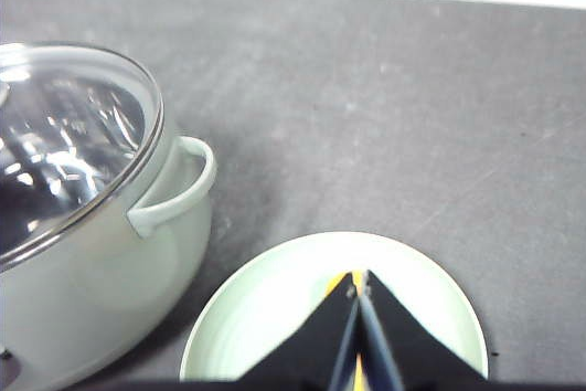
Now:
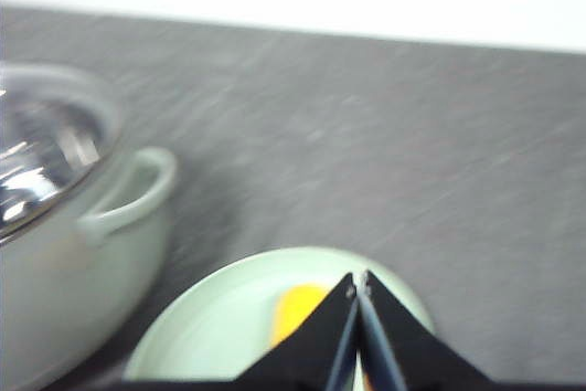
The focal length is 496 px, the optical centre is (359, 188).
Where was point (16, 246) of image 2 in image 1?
[69, 241]
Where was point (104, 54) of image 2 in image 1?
[129, 18]
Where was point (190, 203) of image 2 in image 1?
[227, 180]
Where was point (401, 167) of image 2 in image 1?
[441, 142]
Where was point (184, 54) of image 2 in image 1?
[211, 17]
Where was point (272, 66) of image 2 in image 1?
[302, 30]
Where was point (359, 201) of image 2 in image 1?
[399, 179]
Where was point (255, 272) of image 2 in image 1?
[299, 256]
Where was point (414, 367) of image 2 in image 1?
on the gripper
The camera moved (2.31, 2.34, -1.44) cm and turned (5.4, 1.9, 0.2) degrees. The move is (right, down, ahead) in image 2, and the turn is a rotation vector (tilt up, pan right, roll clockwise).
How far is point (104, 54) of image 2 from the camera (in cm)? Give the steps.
Same point in image 1: (129, 18)
Lens distortion: small
Corrected for the turn = (129, 18) rotated by (-5.4, -1.9, -0.2) degrees = (115, 67)
Parallax in y = 67 − 54 = 13 px
Pixels from centre = 67 − 188 = -121 px
Depth = (focal length × move down − pixels from centre × move ahead) / parallax = (496 × 2.34 − (-121) × (-1.44)) / 13 = (1160.64 − 174.24) / 13 = 986.4 / 13 = 75.9 cm
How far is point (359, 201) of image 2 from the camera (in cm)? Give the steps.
Same point in image 1: (399, 179)
Lens distortion: small
Corrected for the turn = (399, 179) rotated by (-5.4, -1.9, -0.2) degrees = (383, 226)
Parallax in y = 226 − 201 = 25 px
Pixels from centre = 226 − 188 = 38 px
Depth = (focal length × move down − pixels from centre × move ahead) / parallax = (496 × 2.34 − 38 × (-1.44)) / 25 = (1160.64 − (-54.72)) / 25 = 1215.36 / 25 = 48.6 cm
